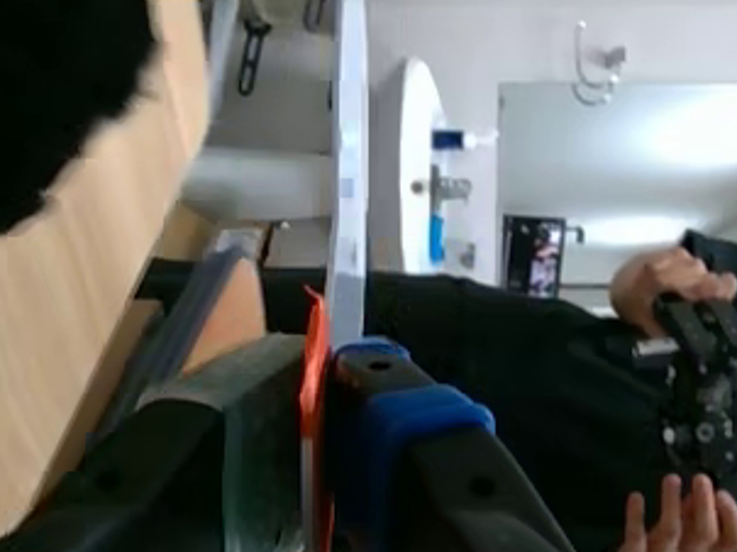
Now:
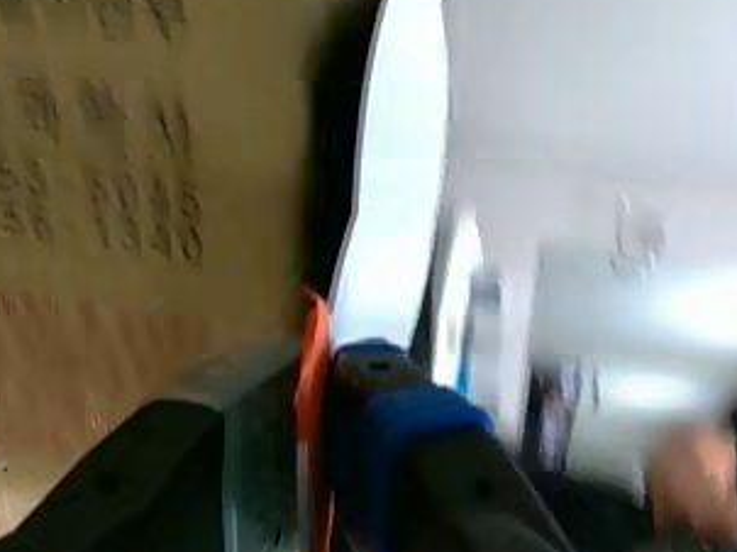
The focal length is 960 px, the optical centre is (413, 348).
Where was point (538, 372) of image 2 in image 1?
[517, 222]
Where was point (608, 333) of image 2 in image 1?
[581, 169]
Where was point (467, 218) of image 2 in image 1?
[421, 74]
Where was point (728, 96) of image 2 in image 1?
out of view
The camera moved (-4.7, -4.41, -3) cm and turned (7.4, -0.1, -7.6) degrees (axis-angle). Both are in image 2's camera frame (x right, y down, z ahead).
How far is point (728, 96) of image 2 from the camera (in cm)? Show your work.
Match in image 1: out of view, so can't triangulate
Estimated depth ≈ 205.3 cm
